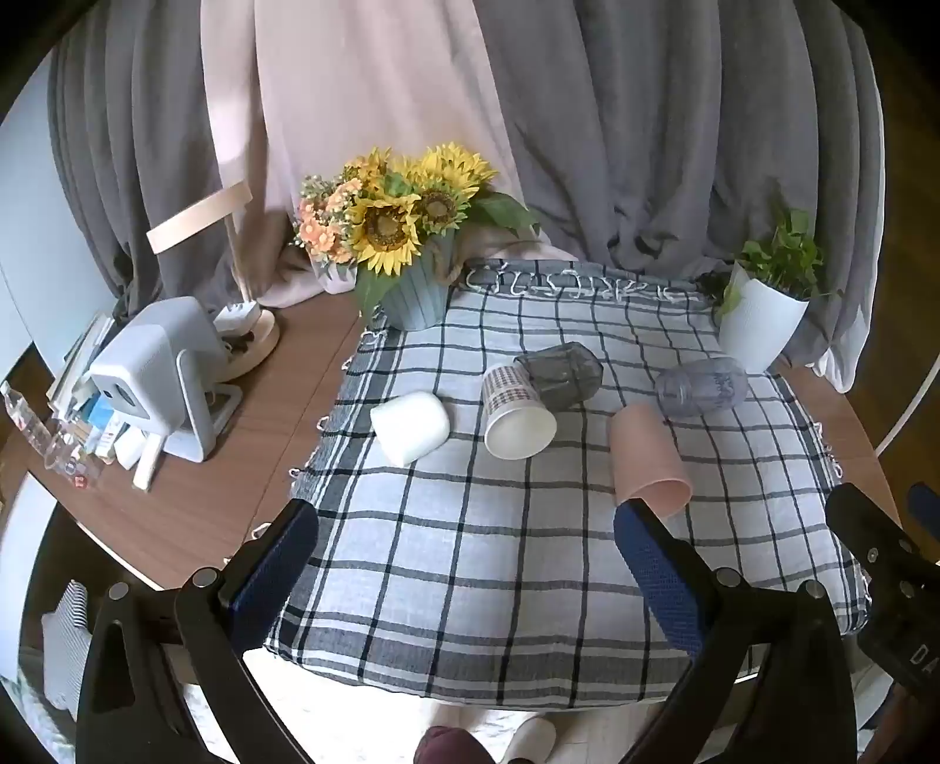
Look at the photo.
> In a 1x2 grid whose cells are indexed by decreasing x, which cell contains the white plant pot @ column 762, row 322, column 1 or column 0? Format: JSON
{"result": "column 0"}
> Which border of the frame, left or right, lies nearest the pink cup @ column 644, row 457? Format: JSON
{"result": "right"}
